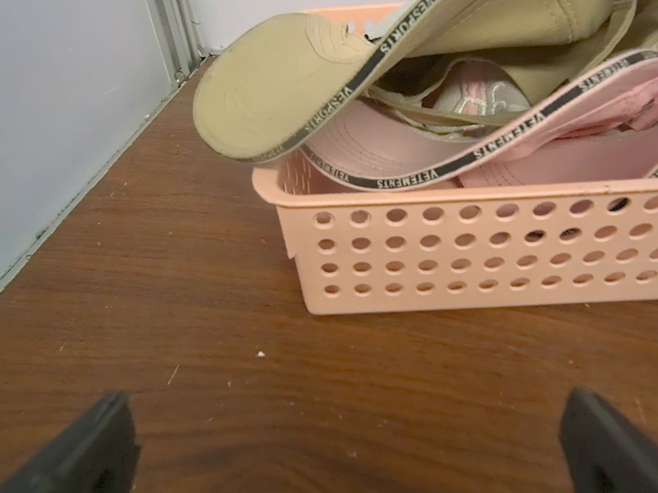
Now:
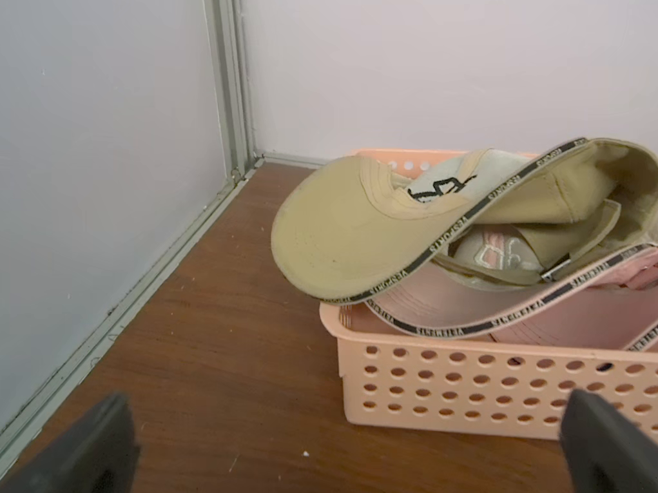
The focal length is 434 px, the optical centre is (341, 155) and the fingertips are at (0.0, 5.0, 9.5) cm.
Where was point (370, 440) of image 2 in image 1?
[338, 330]
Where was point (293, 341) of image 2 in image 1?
[244, 236]
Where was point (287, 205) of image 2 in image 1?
[213, 69]
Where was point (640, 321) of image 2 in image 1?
out of view
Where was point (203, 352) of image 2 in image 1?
[137, 260]
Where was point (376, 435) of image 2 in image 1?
[345, 324]
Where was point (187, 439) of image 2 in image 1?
[117, 355]
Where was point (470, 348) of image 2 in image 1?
[447, 198]
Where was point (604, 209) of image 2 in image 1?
[612, 16]
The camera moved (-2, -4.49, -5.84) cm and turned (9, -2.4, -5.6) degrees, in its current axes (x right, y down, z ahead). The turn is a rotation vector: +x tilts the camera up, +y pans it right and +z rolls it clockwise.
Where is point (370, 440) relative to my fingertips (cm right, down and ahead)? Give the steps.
Same point in image 1: (338, 330)
Lens distortion: small
With the camera's turn undone = (338, 330) rotated by (-9, 2.4, 5.6) degrees = (335, 415)
Disparity in x = 335 - 370 = -35 px
Pixels from centre = 335 - 341 = -6 px
Depth = (focal length * move right - pixels from centre * move ahead) / disparity = (434 * (-2) - (-6) * (-5.84)) / (-35) = (-868 - 35.04) / (-35) = -903.04 / (-35) = 25.8 cm
Right of the camera ≈ 1.8 cm
Down from the camera ≈ 15.7 cm
From the fingertips = (right, down, depth) - fingertips = (1.8, 15.7, 25.8) - (0.0, 5.0, 9.5) = (1.8, 10.7, 16.3) cm
If I closed now, would that point be between the fingertips? no
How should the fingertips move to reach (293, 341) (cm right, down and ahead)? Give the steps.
Same point in image 1: (244, 236)
Lens distortion: small
With the camera's turn undone = (244, 236) rotated by (-9, 2.4, 5.6) degrees = (248, 299)
Disparity in x = 248 - 293 = -45 px
Pixels from centre = 248 - 341 = -93 px
Depth = (focal length * move right - pixels from centre * move ahead) / disparity = (434 * (-2) - (-93) * (-5.84)) / (-45) = (-868 - 543.12) / (-45) = -1411.12 / (-45) = 31.4 cm
Right of the camera ≈ -3.4 cm
Down from the camera ≈ 12.4 cm
From the fingertips = (right, down, depth) - fingertips = (-3.4, 12.4, 31.4) - (0.0, 5.0, 9.5) = (-3.4, 7.4, 21.9) cm
If I closed now, would that point be between the fingertips? no
